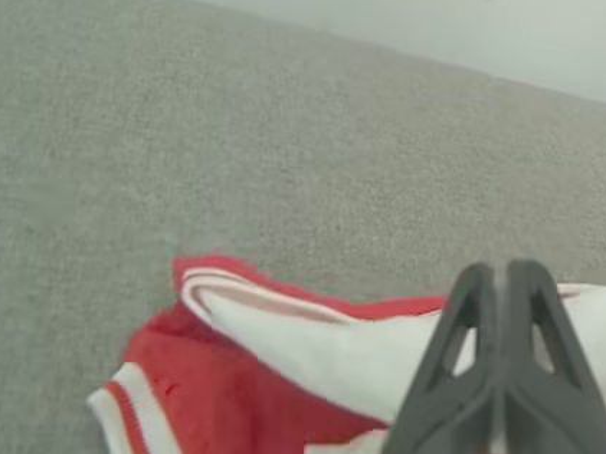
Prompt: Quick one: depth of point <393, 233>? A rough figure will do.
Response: About 10 in

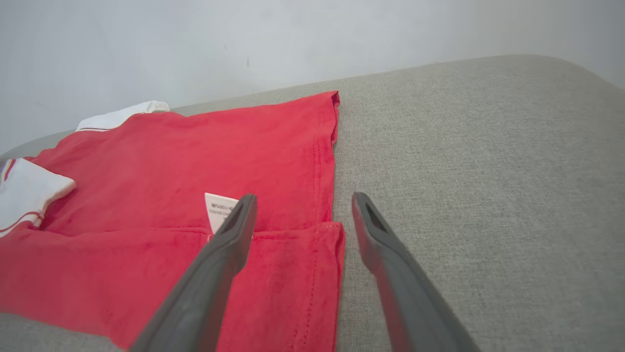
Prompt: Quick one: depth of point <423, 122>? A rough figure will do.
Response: About 8 in

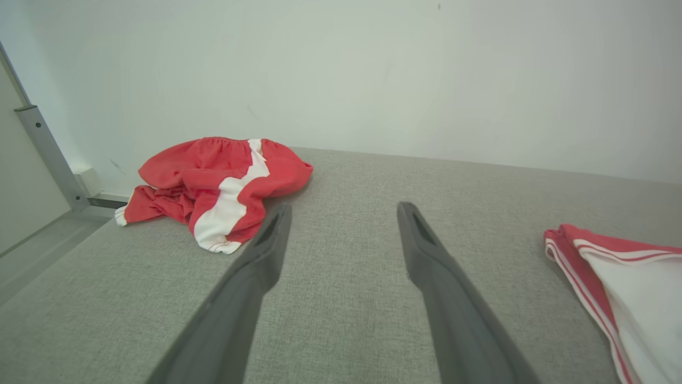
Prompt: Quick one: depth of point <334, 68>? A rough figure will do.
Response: About 22 in

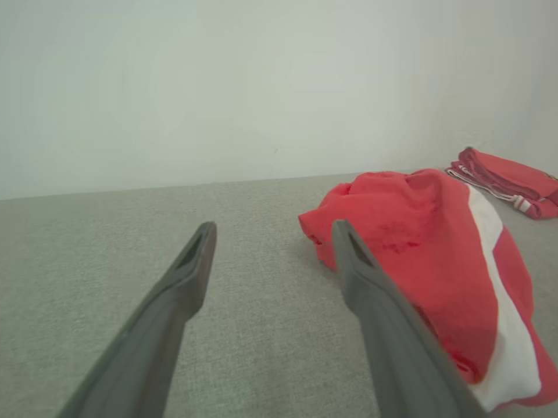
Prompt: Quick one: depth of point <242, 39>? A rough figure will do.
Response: About 19 in

